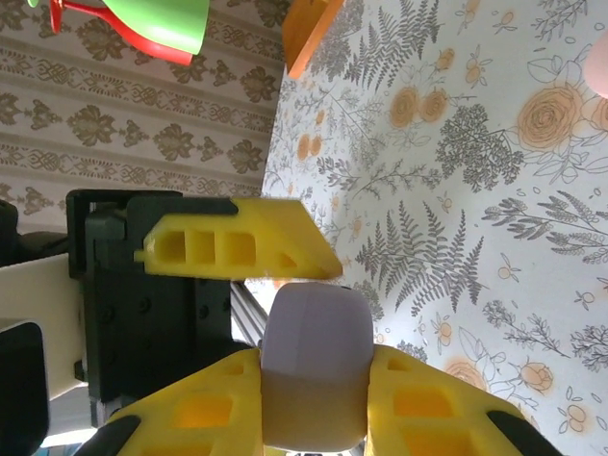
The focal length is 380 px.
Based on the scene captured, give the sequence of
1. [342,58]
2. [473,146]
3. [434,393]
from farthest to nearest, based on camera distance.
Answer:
[342,58]
[473,146]
[434,393]

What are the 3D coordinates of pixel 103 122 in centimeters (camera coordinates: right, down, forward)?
(-34.4, -18.1, 64.2)

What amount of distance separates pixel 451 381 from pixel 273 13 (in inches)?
30.71

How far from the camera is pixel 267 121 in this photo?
758mm

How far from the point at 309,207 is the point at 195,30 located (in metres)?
0.254

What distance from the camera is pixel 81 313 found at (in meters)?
0.145

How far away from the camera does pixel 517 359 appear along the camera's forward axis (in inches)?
9.35

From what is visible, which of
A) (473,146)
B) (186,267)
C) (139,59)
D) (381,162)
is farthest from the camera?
(139,59)

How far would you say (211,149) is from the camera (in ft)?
2.381

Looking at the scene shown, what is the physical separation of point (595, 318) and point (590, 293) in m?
0.013

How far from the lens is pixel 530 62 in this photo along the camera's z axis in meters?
0.251

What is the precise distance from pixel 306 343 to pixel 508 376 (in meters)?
0.218

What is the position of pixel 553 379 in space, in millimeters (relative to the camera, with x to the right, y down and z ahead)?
(147, 89, 217)

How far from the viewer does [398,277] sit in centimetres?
34.4

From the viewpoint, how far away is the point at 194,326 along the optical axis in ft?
0.552

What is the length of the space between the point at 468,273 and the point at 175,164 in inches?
22.93

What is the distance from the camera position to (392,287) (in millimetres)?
351

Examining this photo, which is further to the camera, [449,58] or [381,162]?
[381,162]

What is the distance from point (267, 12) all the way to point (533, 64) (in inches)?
23.30

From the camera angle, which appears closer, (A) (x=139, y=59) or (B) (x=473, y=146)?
(B) (x=473, y=146)

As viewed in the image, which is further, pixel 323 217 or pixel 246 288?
pixel 246 288

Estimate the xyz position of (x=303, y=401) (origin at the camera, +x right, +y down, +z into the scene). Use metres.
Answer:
(0.000, 0.038, 0.082)

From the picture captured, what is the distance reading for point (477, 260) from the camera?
0.272 metres
